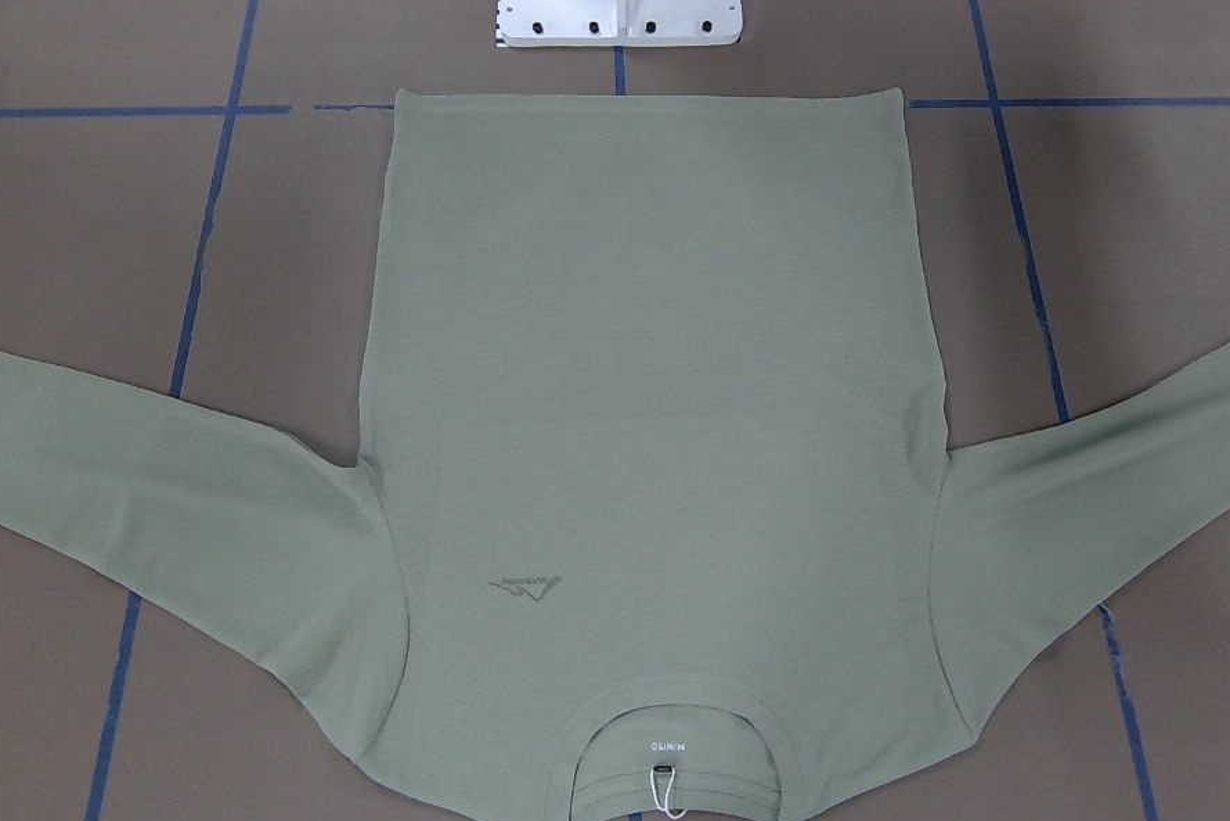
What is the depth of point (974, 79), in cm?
103.4
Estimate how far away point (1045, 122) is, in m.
1.02
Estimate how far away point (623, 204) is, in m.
0.94
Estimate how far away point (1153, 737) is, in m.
0.76
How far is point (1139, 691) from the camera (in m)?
0.78
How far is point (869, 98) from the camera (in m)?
1.00
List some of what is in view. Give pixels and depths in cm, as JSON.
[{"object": "green long-sleeve shirt", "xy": [650, 525], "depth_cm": 81.4}, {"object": "white shirt tag string", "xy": [671, 777], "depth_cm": 72.6}]
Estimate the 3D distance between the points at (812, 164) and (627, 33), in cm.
24.6
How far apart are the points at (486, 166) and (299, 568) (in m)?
0.42
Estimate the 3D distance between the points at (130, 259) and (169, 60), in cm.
23.9
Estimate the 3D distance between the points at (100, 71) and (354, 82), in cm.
25.8
